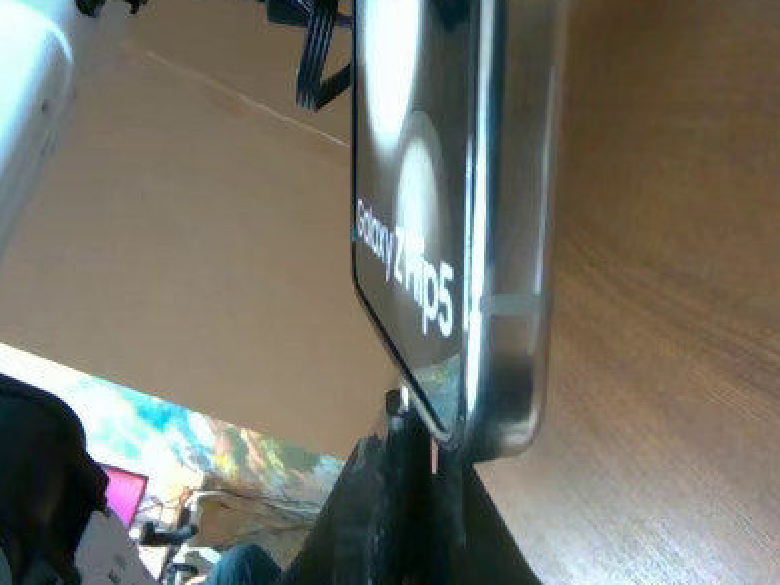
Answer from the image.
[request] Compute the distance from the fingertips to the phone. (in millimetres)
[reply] 56 millimeters.
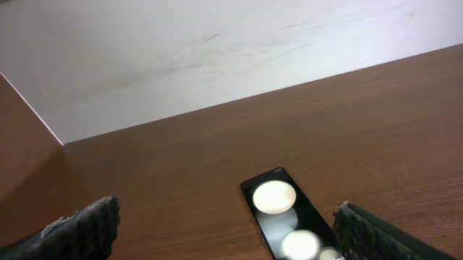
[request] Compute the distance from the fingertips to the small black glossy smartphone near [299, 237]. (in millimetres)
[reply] 198 millimeters.
